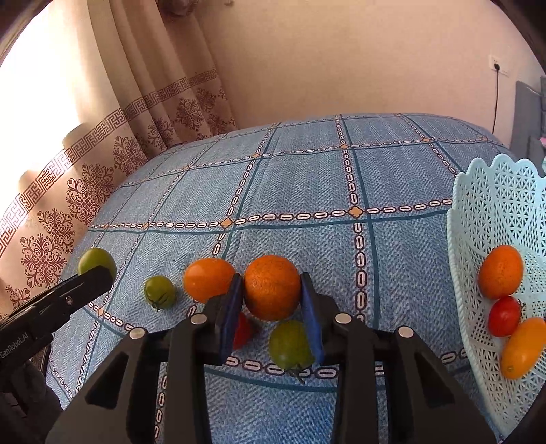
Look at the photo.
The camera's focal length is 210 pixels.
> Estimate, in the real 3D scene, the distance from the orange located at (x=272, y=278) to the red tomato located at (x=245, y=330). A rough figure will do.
4 centimeters
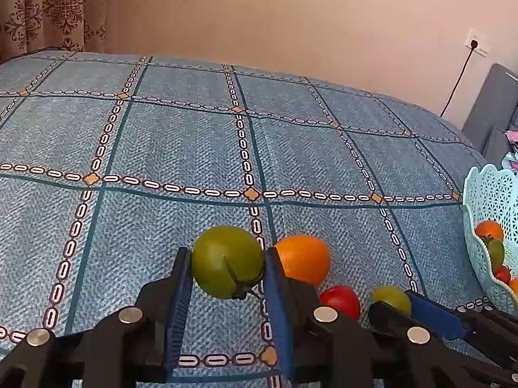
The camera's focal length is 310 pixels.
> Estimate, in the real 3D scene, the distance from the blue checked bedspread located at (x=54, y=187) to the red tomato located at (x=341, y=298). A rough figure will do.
22 centimeters
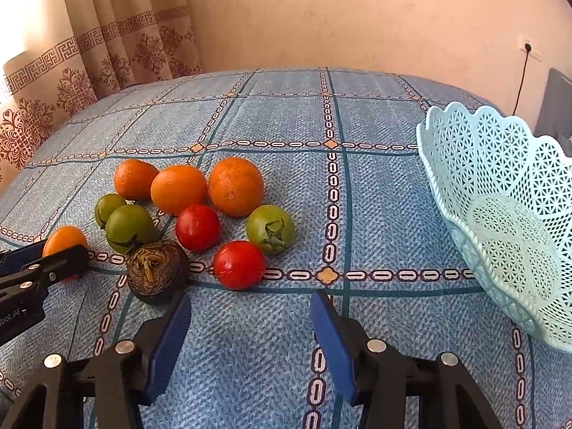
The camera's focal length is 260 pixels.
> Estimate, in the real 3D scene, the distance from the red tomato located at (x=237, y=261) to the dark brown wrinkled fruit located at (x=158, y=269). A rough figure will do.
5 centimeters
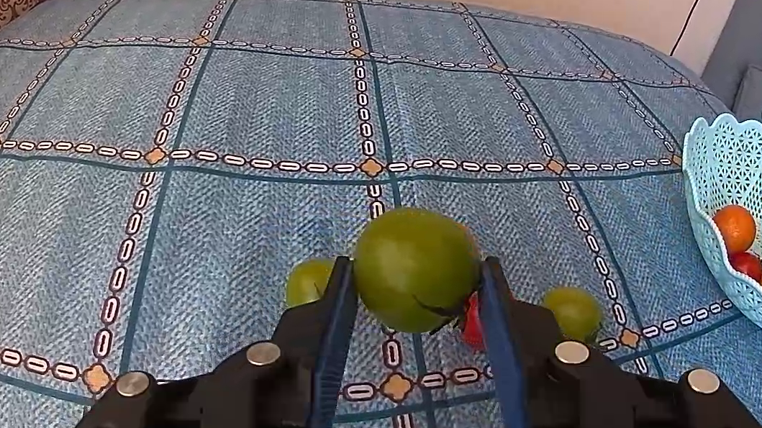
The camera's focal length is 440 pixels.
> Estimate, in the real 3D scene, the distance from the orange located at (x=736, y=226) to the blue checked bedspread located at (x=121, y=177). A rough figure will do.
38 centimeters
